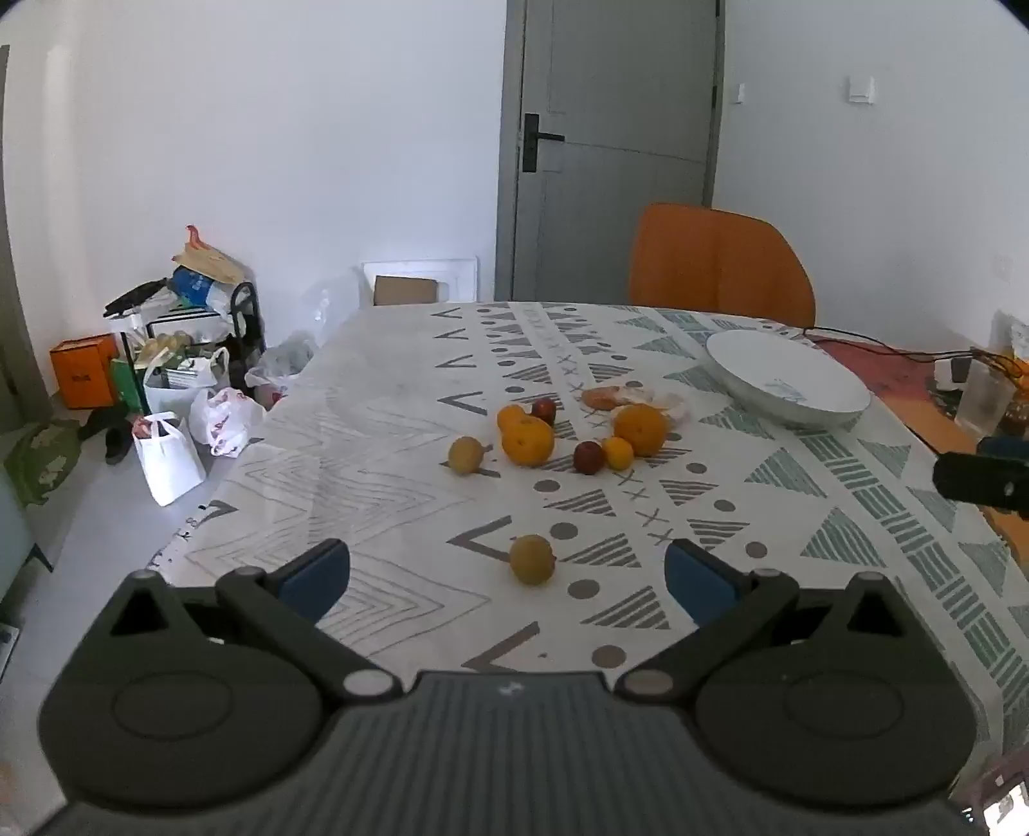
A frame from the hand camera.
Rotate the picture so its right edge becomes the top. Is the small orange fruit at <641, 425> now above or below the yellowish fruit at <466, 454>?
above
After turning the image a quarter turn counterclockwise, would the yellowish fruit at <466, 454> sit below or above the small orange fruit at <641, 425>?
below
